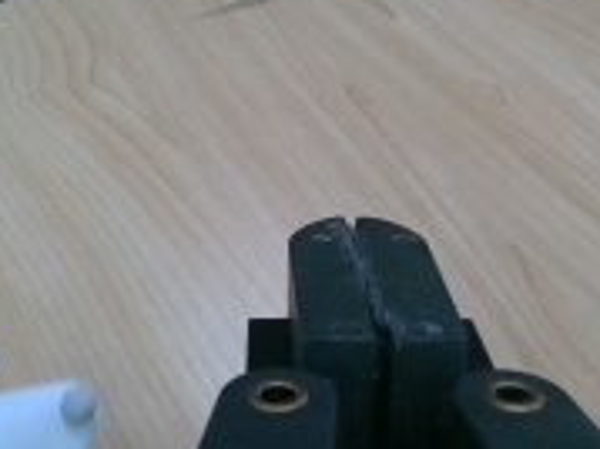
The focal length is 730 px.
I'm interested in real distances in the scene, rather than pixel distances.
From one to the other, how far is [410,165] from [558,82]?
0.10 meters

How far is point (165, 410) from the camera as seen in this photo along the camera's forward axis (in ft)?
0.82

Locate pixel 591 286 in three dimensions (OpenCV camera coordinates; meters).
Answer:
(0.113, 0.024, 0.283)

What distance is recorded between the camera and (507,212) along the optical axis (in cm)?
30.7

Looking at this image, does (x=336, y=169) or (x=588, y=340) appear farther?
(x=336, y=169)

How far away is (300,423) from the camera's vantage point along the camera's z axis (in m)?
0.07

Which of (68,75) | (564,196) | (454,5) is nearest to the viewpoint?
(564,196)

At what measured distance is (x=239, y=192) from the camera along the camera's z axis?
0.31m

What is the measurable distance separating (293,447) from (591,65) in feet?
1.16

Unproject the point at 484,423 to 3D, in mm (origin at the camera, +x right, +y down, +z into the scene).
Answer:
(17, 18, 67)

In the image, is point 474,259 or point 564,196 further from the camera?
point 564,196

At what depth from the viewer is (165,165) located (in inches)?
12.76

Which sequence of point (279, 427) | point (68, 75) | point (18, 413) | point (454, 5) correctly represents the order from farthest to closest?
point (454, 5), point (68, 75), point (18, 413), point (279, 427)

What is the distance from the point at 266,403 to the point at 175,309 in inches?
8.30

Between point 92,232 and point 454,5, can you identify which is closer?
point 92,232

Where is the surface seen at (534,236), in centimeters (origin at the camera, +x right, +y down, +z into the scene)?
(9.6, 0.5, 29.8)

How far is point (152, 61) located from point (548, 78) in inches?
7.77

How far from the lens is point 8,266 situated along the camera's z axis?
28.9 centimetres

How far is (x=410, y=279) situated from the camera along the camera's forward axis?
85 millimetres

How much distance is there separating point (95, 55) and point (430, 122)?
174 mm

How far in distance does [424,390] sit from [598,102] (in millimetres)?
314

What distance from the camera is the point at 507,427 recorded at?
0.07 m

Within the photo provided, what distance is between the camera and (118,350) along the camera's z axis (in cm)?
26.5
